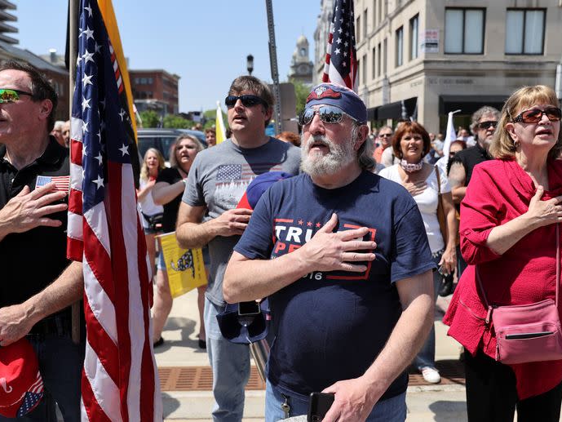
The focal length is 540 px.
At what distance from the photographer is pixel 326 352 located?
2.05 metres

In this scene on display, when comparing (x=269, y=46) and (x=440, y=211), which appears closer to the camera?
(x=440, y=211)

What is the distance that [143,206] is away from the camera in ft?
21.0

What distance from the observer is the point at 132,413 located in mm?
2553

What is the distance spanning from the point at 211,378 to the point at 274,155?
2.37 m

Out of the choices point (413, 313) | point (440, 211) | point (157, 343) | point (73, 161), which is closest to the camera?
point (413, 313)

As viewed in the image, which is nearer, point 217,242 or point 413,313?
point 413,313

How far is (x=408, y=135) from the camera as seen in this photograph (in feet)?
14.7

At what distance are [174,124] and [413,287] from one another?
75.7 m

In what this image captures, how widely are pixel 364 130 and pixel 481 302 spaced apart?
3.62 ft

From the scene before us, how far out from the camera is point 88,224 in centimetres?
245

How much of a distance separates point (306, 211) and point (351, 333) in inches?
19.8

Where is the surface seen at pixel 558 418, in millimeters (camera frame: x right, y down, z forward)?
(1394, 1041, 2661)

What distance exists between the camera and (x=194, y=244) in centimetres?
328

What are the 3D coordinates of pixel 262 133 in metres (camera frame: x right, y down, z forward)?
(-0.12, -0.49, 3.39)

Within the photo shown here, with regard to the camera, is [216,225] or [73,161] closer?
[73,161]

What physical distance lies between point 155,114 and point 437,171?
235 feet

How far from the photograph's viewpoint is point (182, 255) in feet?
16.6

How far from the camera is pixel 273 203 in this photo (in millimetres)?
2212

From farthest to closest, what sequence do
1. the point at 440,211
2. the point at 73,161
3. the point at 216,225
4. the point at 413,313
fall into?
1. the point at 440,211
2. the point at 216,225
3. the point at 73,161
4. the point at 413,313

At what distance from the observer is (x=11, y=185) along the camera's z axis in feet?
8.56

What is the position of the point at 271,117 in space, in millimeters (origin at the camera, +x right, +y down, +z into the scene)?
(-64, -615, 3545)

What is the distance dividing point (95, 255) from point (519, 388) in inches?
83.6
